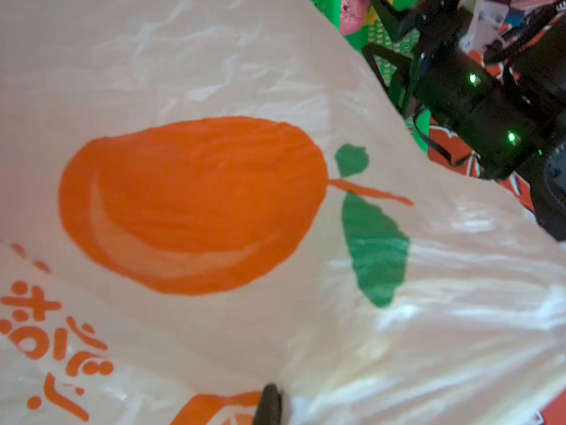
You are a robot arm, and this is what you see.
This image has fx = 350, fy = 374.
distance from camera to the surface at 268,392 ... 9.0 cm
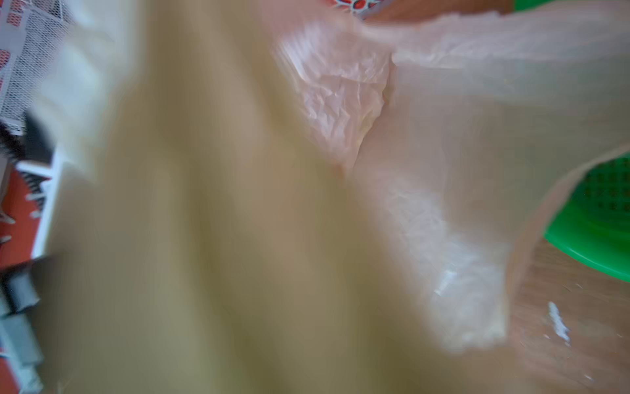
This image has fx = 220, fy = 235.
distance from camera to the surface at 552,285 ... 20.3 cm
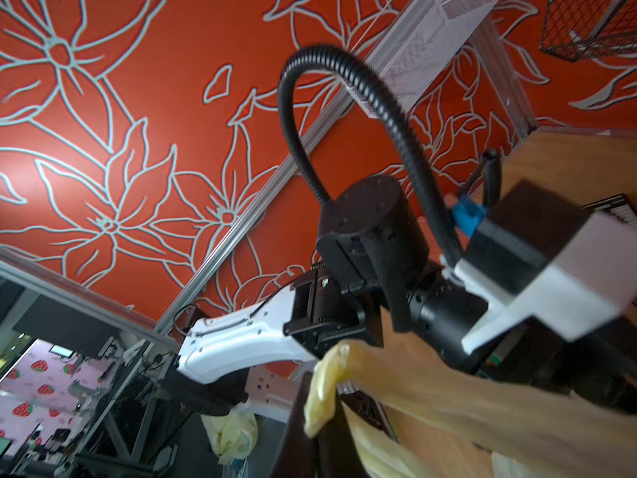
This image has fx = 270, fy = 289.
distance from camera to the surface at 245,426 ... 82.0 cm
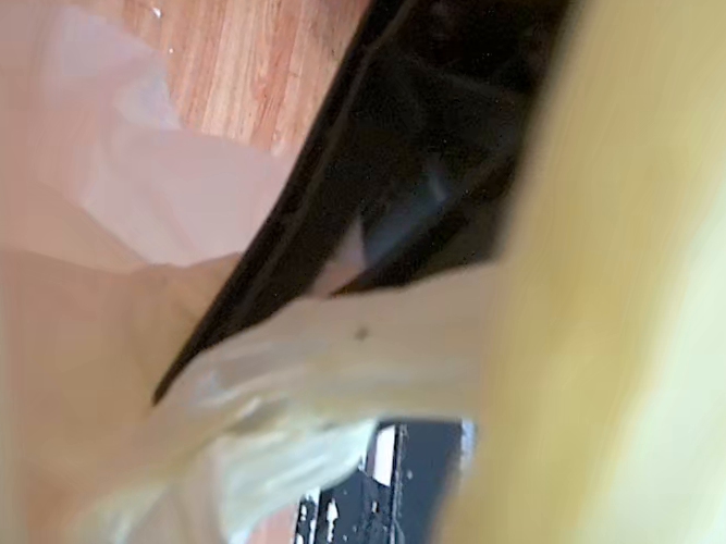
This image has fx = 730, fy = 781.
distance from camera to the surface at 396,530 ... 43.1 cm
